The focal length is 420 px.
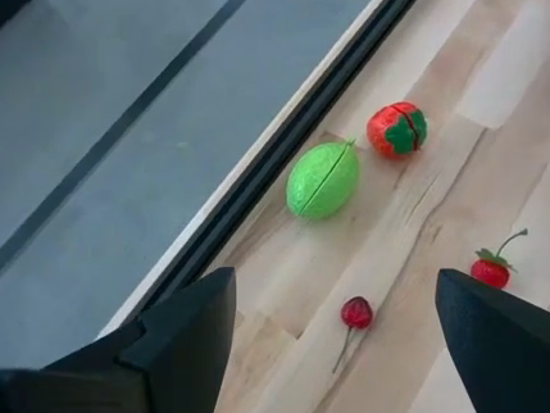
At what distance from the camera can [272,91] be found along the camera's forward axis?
1.539m

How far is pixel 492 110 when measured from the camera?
1.132 feet

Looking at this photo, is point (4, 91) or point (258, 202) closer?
point (258, 202)

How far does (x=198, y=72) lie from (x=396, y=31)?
1.395 metres

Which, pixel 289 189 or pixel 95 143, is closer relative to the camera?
pixel 289 189

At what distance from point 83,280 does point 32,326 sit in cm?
21.0

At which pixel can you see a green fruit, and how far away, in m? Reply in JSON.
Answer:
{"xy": [323, 181], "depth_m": 0.311}

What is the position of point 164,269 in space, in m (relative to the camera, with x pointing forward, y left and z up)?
(0.338, 0.088, -0.051)

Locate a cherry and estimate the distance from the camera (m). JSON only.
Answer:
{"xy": [357, 313], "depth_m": 0.285}

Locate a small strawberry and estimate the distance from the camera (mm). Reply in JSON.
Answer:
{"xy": [490, 269], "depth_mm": 272}

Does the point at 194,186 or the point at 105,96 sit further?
the point at 105,96

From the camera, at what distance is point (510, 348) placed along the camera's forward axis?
0.237 feet

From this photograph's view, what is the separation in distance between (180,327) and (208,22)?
75.96 inches

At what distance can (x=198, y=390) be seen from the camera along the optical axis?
0.079m

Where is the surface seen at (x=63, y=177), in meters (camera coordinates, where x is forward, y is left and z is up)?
(1.615, 0.799, 0.109)

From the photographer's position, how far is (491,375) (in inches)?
3.09

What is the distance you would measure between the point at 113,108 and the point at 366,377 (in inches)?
66.23

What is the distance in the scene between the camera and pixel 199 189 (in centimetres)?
142.5

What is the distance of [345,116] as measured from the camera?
1.242 feet

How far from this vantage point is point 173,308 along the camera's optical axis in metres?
0.080
